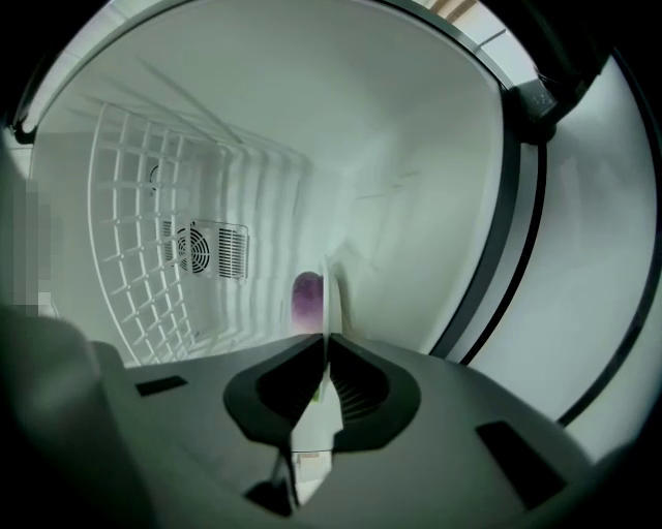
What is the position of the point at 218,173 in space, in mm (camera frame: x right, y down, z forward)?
(-177, -141, 198)

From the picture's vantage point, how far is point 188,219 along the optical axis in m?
0.198

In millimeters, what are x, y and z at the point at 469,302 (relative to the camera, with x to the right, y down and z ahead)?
(62, 18, 55)

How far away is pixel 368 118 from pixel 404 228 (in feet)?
0.336

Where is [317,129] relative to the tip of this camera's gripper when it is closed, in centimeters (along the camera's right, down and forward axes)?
(-0.7, -19.0, 2.7)

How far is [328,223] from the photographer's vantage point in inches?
9.77

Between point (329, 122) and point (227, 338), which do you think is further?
point (227, 338)

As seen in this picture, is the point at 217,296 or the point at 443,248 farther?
the point at 217,296

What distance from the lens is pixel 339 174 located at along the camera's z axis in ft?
0.728

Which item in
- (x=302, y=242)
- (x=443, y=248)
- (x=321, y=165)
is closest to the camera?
(x=443, y=248)

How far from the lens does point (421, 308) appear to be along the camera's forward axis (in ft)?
0.229

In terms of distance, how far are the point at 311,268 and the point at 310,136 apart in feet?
0.640

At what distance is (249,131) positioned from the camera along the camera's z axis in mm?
140

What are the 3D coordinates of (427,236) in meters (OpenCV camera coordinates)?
(0.050, -0.013, 0.072)

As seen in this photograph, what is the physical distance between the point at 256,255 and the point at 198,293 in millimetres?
150

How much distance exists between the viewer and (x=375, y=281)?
114 millimetres

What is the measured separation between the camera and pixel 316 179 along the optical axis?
22.3 cm

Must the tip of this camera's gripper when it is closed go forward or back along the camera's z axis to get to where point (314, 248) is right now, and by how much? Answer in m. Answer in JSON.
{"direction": "forward", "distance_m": 0.153}

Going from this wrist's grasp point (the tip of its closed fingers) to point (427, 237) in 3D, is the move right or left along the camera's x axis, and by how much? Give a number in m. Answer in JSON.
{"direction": "right", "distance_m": 0.057}

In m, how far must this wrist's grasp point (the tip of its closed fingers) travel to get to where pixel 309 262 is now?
0.170

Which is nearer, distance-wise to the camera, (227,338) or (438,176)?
(438,176)

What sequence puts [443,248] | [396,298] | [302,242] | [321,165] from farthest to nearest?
[302,242] → [321,165] → [396,298] → [443,248]

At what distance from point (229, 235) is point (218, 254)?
0.136ft

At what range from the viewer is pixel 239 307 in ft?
0.919

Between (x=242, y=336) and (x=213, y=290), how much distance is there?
113 millimetres

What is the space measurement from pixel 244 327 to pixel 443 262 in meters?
0.358

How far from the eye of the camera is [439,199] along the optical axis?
0.066m
